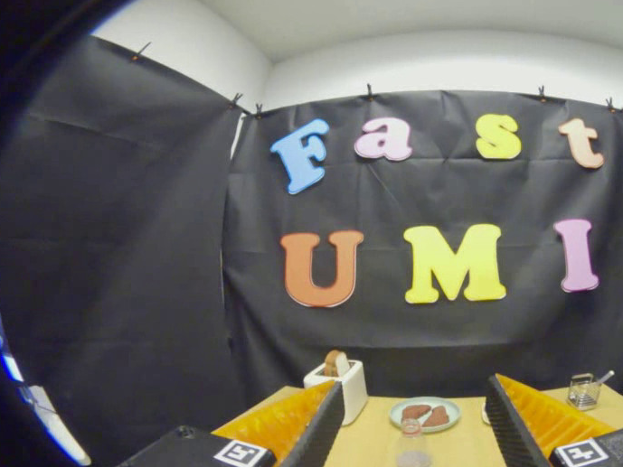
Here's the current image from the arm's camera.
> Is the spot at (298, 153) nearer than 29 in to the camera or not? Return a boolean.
False
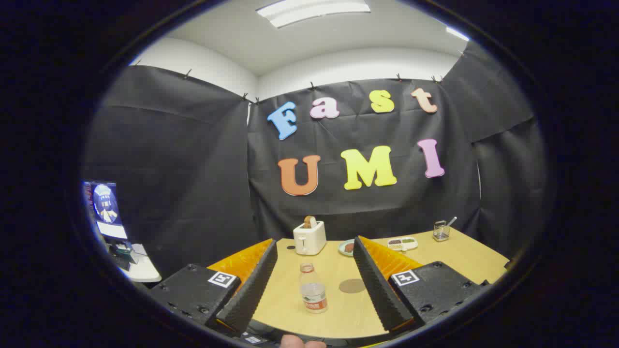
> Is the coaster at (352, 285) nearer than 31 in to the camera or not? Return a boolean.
True
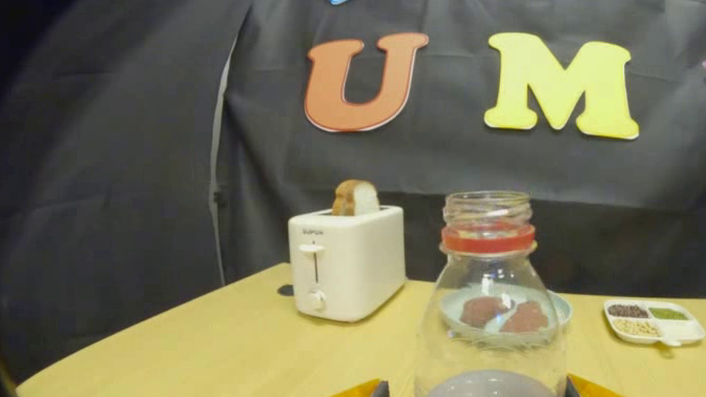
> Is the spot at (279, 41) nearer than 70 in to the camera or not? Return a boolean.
True
